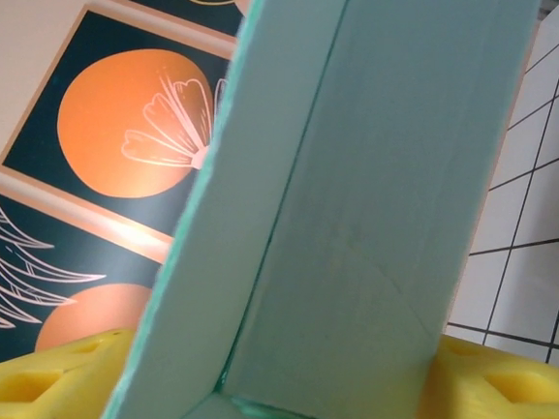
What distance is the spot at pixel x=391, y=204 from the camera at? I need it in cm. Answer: 8.1
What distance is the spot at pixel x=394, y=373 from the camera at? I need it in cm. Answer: 8.1
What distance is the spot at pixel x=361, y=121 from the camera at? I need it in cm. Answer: 8.0
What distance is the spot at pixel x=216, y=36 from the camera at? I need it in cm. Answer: 64.5
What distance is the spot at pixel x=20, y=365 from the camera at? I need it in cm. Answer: 7.1
